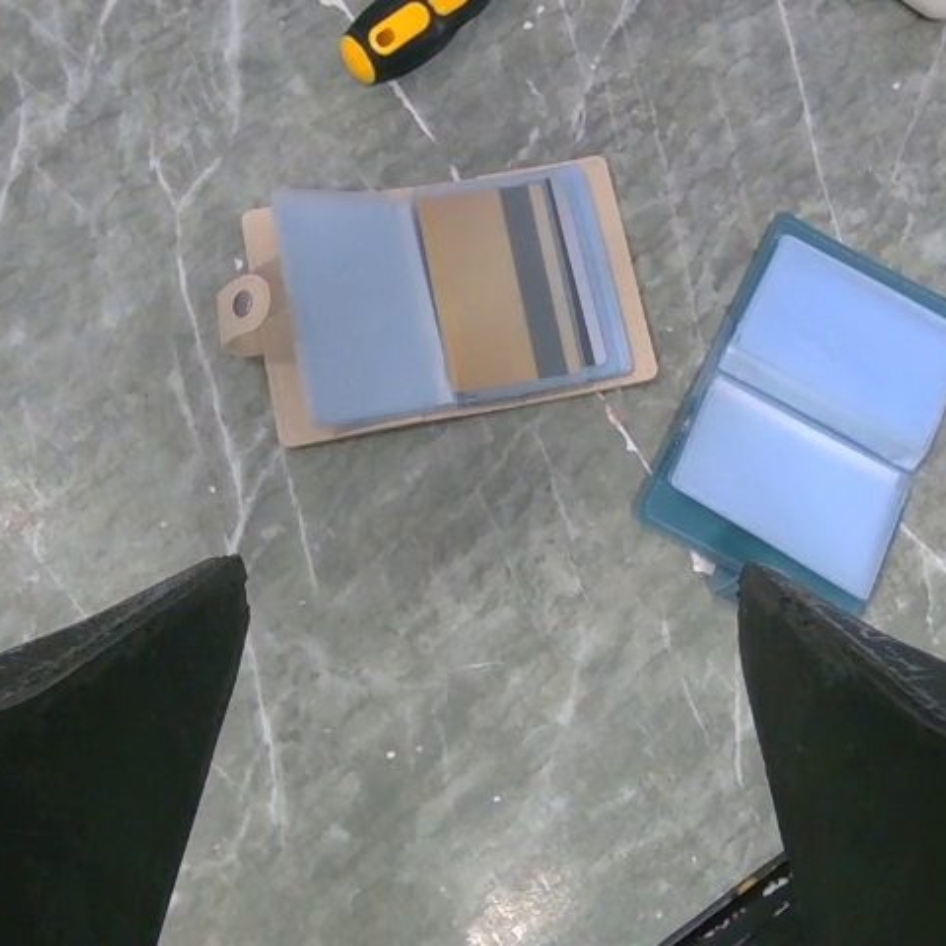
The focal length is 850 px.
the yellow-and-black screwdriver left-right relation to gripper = left
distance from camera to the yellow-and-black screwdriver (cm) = 35.6
